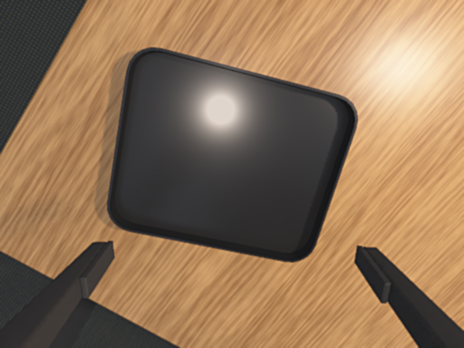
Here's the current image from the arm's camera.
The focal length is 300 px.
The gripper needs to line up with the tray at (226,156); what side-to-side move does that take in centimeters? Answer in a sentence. The lateral offset of the tray from the gripper fingertips is 0.8 centimetres left.
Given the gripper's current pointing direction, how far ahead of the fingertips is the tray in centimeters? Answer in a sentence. The tray lies ahead of the gripper tips, along the gripper axis, by 21.2 centimetres.
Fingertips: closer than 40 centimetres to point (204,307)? Yep
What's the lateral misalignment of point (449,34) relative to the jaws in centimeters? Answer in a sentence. Compared with the fingertips, point (449,34) sits off to the side by 22.5 centimetres right.
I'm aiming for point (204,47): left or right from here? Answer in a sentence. From the hand's current position, point (204,47) is to the left.
